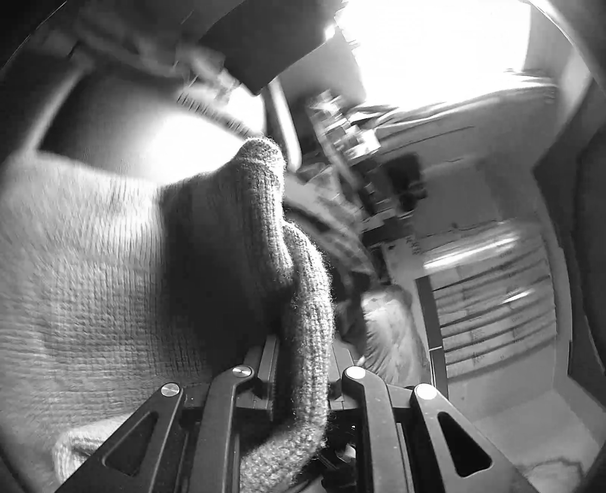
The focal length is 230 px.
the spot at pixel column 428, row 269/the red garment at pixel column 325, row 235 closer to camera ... The red garment at pixel column 325, row 235.
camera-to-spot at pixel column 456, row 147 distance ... 1.66 m.
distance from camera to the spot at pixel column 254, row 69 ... 0.63 m.
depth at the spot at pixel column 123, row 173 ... 0.19 m.
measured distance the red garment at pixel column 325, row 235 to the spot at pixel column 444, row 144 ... 1.98 m.
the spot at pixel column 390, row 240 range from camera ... 2.71 m.
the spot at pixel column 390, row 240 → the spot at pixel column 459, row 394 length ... 2.39 m.
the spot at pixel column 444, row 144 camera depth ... 1.58 m.
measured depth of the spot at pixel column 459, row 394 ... 2.27 m.
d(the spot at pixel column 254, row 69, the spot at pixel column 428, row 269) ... 2.76 m.
